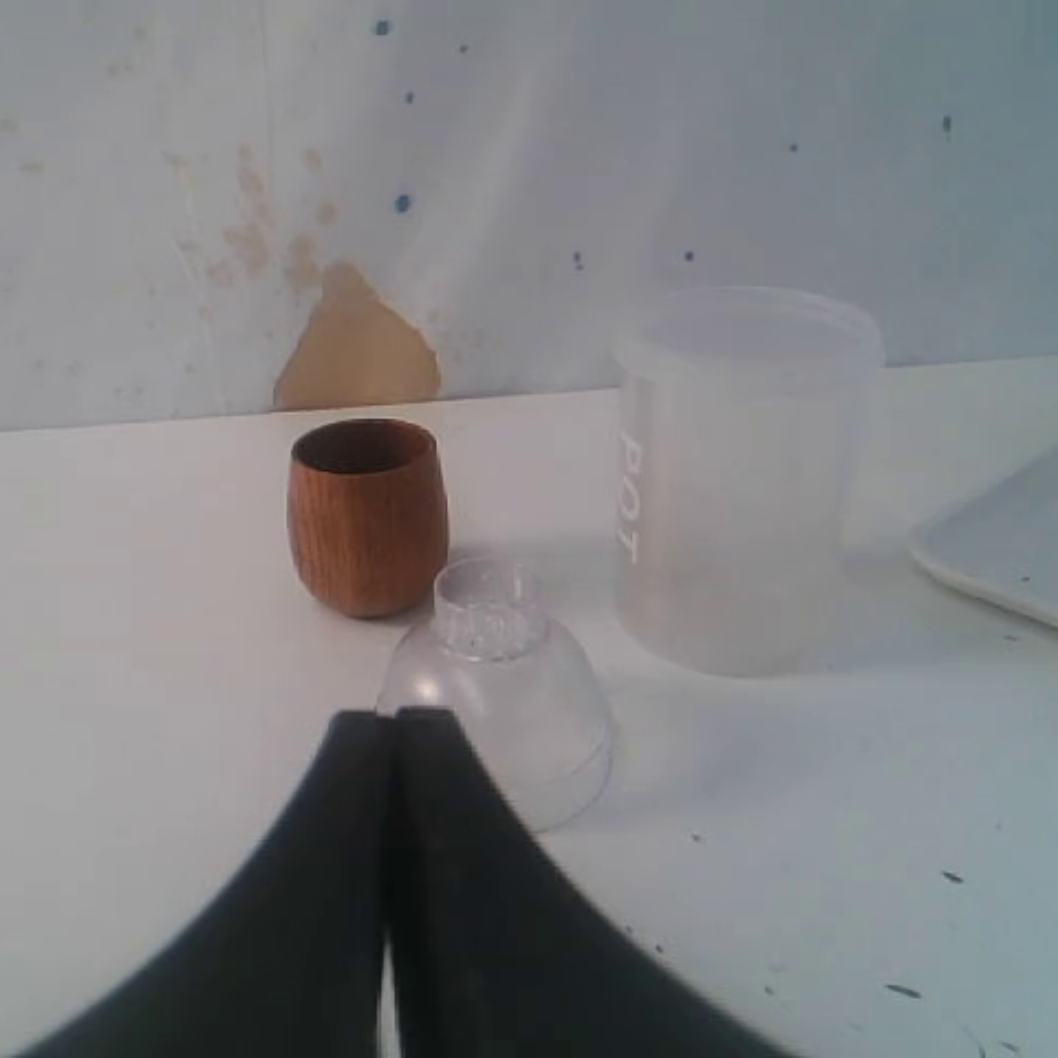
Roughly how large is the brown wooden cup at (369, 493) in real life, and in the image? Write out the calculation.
Real size ~ 9.5 cm
Edges: (369, 419), (369, 616)
Size in the image = 616 - 419 = 197 px
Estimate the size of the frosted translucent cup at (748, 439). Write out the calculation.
Real size ~ 16.3 cm
Edges: (745, 675), (751, 290)
Size in the image = sqrt((751 - 745)**2 + (675 - 290)**2) = 385 px
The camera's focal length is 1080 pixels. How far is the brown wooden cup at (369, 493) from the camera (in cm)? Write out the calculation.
Distance from the camera = focal length * real size / size in the image = 1080 * 9.5 / 197 = 52.1 cm
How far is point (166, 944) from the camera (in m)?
0.343
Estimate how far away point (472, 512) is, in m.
0.607
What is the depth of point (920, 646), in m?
0.467
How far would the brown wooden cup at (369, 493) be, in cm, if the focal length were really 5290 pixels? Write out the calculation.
Distance from the camera = focal length * real size / size in the image = 5290 * 9.5 / 197 = 255.1 cm
